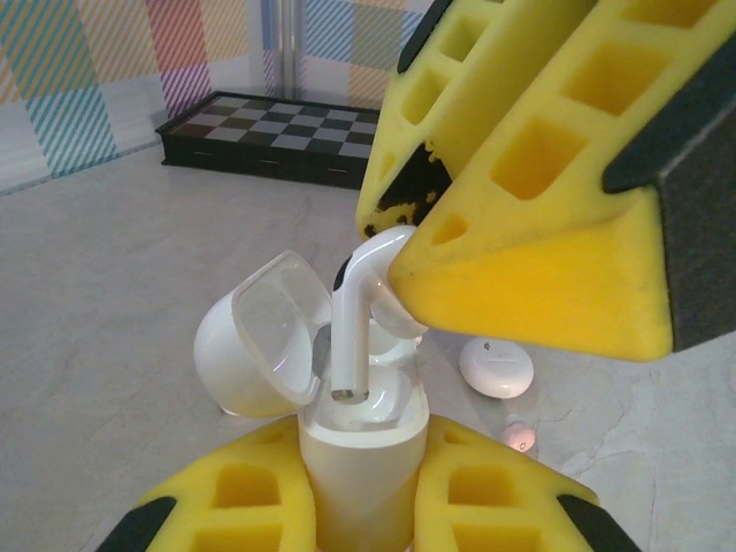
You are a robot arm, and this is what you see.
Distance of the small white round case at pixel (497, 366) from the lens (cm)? 29.7 centimetres
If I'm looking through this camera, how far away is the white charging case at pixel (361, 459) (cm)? 6.3 centimetres
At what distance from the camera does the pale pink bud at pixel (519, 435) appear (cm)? 26.4 centimetres
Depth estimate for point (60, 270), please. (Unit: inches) 14.7 inches
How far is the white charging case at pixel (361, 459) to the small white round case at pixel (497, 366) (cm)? 25.3 centimetres
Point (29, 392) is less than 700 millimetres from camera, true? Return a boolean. true
